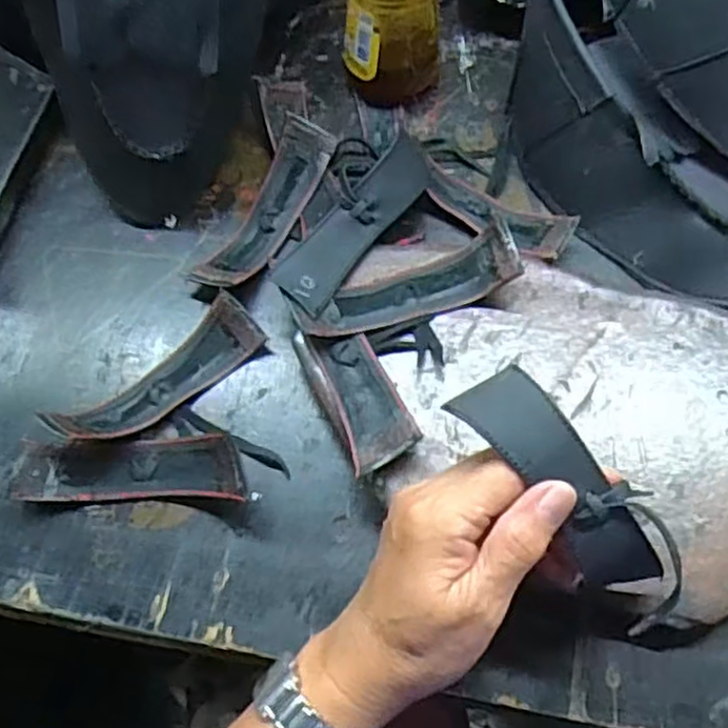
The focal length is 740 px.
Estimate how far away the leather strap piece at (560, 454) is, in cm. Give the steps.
Endpoints: (500, 370), (647, 627)
Physical span ≈ 12.2 cm
Span in the image = √((647 - 500)² + (627 - 370)²) = 296 px
Depth = focal length · physical span / span in the image = 740 · 12.2 / 296 = 30.5 cm
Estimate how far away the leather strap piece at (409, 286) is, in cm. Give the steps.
Endpoints: (302, 331), (516, 246)
Physical span ≈ 12.6 cm
Span in the image = √((516 - 302)² + (331 - 246)²) = 230 px
Depth = focal length · physical span / span in the image = 740 · 12.6 / 230 = 40.5 cm
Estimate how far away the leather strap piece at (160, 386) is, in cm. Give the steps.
Endpoints: (67, 437), (250, 315)
Physical span ≈ 12.0 cm
Span in the image = √((250 - 67)² + (437 - 315)²) = 220 px
Depth = focal length · physical span / span in the image = 740 · 12.0 / 220 = 40.4 cm
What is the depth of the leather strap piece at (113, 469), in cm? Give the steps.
Endpoints: (13, 474), (243, 472)
Physical span ≈ 12.0 cm
Span in the image = √((243 - 13)² + (474 - 472)²) = 230 px
Depth = focal length · physical span / span in the image = 740 · 12.0 / 230 = 38.6 cm
